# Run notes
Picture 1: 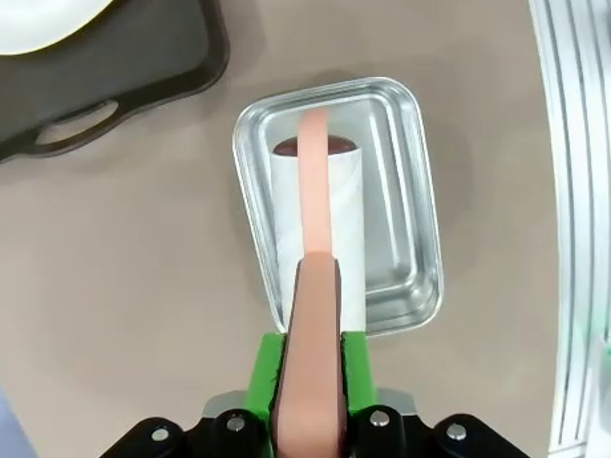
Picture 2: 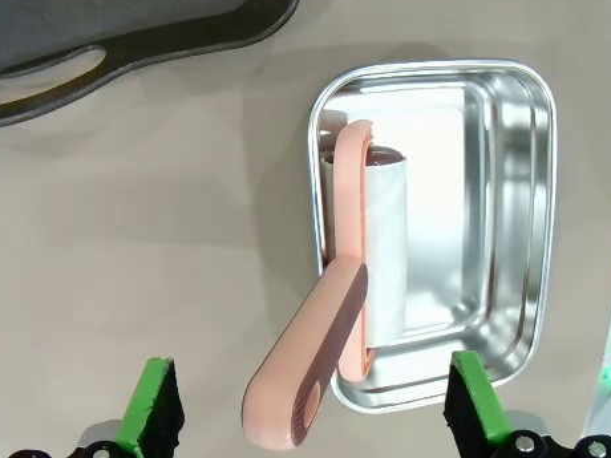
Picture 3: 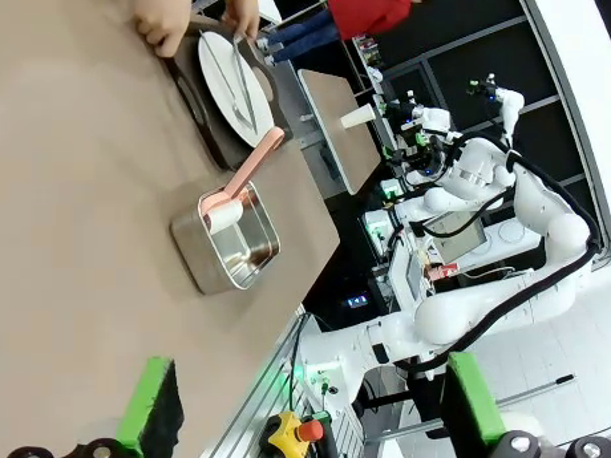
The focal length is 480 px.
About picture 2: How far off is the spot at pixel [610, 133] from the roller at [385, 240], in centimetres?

Approximately 19.5 centimeters.

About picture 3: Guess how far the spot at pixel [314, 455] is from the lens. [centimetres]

Close to 96.1 centimeters.

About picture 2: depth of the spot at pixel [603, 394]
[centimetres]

56.0 centimeters from the camera.

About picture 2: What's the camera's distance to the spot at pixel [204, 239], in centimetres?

The spot at pixel [204, 239] sits about 27.1 centimeters away.

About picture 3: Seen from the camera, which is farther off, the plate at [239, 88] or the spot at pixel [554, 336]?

The spot at pixel [554, 336] is the more distant one.

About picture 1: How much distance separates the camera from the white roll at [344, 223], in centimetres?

The camera is 20.6 centimeters from the white roll at [344, 223].

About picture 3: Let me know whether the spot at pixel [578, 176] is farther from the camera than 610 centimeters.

no

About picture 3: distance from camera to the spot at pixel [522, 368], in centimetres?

Around 366.6 centimeters.

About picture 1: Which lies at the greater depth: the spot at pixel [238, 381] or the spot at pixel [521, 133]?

The spot at pixel [238, 381], by depth.

